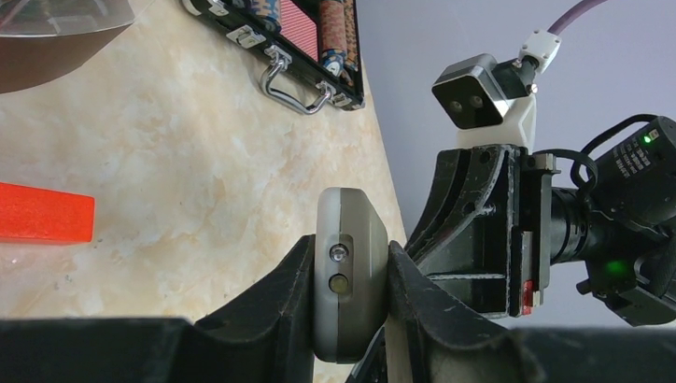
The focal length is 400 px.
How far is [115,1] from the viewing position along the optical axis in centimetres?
18.8

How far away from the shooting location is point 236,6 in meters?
0.346

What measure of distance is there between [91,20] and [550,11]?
64.4 centimetres

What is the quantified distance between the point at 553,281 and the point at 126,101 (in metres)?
0.750

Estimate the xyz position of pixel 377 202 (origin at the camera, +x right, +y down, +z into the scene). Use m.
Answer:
(0.066, 0.018, 0.664)

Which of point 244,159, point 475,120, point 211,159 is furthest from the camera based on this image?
point 244,159

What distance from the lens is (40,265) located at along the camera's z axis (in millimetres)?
221

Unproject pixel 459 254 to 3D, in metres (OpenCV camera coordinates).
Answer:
(0.072, 0.037, 0.235)

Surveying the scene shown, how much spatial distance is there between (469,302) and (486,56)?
5.95 inches

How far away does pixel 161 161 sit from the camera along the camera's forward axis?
30.1 cm

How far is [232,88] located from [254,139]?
0.171 ft

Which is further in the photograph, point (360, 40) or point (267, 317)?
point (360, 40)

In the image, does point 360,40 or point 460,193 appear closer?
point 460,193

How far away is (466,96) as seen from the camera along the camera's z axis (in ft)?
0.848

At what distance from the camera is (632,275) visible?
0.280 metres

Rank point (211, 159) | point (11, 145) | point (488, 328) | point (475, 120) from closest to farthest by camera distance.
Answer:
point (488, 328) → point (11, 145) → point (475, 120) → point (211, 159)

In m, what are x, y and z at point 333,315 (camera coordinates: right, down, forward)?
(-0.001, 0.032, 0.104)

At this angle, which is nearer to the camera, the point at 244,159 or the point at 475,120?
the point at 475,120

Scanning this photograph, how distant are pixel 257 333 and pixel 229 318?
0.51 inches

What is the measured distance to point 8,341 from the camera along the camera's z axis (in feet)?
0.108

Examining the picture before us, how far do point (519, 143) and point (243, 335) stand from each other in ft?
0.752

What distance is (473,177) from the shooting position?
239 mm

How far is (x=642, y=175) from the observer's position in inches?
9.52
